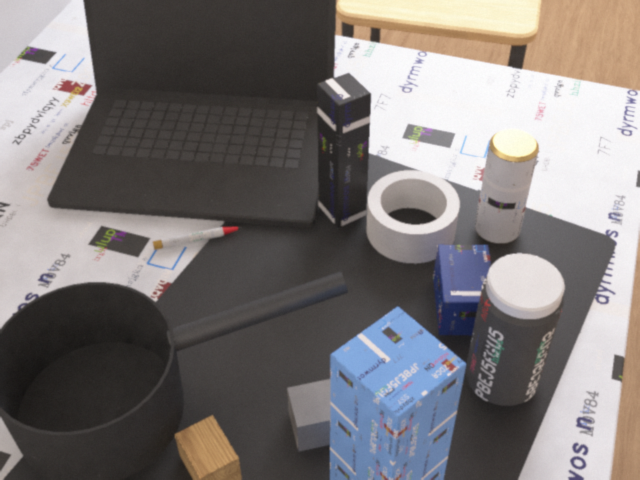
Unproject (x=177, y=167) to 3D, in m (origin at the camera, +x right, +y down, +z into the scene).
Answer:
(-0.178, -0.091, 1.088)

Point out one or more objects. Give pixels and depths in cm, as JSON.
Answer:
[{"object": "pen", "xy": [193, 237], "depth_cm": 100.9}]

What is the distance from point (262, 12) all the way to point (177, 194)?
258mm

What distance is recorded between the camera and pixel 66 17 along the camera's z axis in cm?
134.9

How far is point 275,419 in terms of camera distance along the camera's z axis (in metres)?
0.853

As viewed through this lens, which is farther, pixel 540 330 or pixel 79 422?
pixel 79 422

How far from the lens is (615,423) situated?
33.46 inches

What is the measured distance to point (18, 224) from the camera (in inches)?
41.01

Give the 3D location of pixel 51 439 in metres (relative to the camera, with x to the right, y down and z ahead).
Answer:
(-0.229, 0.170, 0.741)

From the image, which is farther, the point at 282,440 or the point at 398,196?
the point at 398,196

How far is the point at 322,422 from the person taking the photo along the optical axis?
0.801m

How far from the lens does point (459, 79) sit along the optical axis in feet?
4.044

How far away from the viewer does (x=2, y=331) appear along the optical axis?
31.92 inches

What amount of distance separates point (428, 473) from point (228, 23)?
64.6 centimetres

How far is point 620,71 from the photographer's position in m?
2.516

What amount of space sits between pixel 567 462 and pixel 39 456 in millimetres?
486

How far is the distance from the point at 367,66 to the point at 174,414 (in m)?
0.633

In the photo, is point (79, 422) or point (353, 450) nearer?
point (353, 450)
